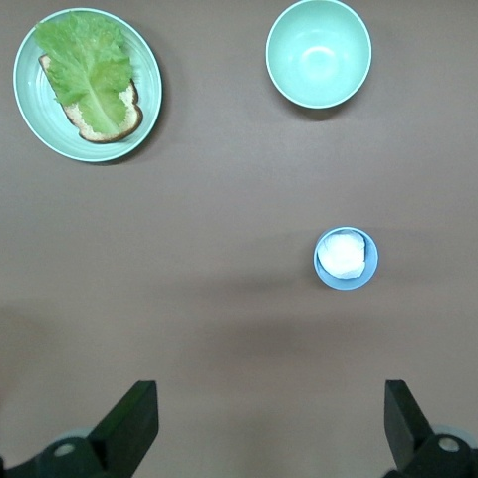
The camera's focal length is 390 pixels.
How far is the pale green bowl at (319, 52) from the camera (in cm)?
50.6
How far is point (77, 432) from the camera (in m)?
0.615
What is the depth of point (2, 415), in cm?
61.0
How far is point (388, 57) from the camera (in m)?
0.539
